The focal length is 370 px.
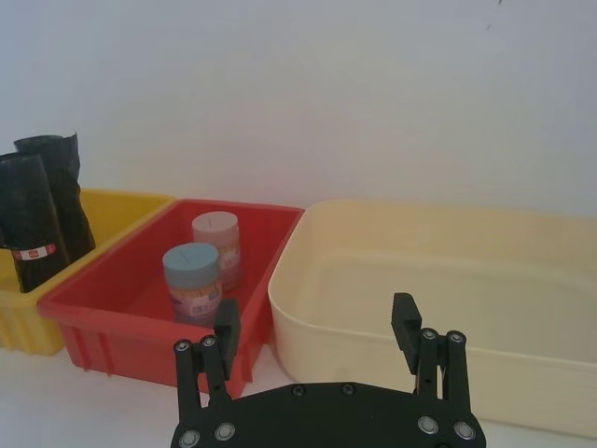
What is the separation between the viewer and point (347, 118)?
48.9 centimetres

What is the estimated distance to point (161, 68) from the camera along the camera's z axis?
0.51m

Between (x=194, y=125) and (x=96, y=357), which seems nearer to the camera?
(x=96, y=357)

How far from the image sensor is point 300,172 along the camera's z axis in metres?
0.53

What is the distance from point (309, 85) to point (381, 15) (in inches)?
4.62

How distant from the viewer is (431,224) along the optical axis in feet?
1.53

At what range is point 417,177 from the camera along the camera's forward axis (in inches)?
19.71

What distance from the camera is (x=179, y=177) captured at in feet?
1.90

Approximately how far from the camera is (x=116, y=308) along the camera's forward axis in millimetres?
378

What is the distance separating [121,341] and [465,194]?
0.44 metres

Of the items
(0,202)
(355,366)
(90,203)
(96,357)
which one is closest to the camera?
(355,366)

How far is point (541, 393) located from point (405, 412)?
203 mm

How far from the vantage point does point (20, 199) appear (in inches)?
13.37

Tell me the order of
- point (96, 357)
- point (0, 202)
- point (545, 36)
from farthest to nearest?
point (545, 36)
point (0, 202)
point (96, 357)

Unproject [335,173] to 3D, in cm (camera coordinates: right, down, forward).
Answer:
(5.2, -7.1, 52.3)

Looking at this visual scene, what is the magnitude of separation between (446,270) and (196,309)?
0.31 m

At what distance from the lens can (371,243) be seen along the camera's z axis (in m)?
0.49

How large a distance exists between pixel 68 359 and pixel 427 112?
47.7 centimetres

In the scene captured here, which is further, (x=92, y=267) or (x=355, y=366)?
(x=92, y=267)

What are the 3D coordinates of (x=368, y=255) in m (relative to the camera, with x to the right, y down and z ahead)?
(0.093, 0.042, 0.490)

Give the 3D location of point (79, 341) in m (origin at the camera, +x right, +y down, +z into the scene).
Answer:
(-0.180, 0.097, 0.299)

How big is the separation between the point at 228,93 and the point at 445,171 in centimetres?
31.4

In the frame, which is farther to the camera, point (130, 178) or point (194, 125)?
point (130, 178)
